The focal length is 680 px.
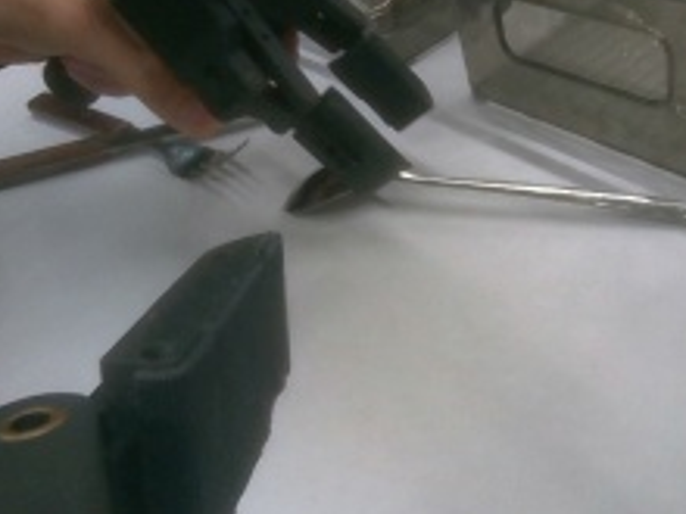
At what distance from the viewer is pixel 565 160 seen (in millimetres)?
277

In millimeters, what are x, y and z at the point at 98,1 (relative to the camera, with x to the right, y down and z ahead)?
(-83, -88, 242)

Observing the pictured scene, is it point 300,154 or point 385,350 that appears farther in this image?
point 300,154

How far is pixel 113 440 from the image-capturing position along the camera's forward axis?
7.0 centimetres

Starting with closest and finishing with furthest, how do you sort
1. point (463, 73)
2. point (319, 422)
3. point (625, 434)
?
point (625, 434) → point (319, 422) → point (463, 73)

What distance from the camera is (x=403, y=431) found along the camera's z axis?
8.30 inches

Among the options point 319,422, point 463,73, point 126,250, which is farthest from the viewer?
point 463,73

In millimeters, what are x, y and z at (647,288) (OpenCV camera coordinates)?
(103, 11, 219)

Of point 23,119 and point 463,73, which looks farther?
point 23,119

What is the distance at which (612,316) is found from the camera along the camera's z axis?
8.50 inches

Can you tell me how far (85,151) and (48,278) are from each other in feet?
0.299

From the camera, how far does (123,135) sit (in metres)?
0.388

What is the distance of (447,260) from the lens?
25.7 cm

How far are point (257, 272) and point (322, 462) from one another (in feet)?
0.454

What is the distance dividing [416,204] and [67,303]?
0.154 meters

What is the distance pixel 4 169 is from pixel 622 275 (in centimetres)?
32.9

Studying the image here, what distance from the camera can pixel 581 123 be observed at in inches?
10.84

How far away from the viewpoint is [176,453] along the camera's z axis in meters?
0.069

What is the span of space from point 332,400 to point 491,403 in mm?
53

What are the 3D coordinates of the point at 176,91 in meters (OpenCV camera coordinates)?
(-0.059, -0.060, 0.252)

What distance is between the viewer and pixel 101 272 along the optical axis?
0.316 m

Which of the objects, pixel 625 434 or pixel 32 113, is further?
pixel 32 113
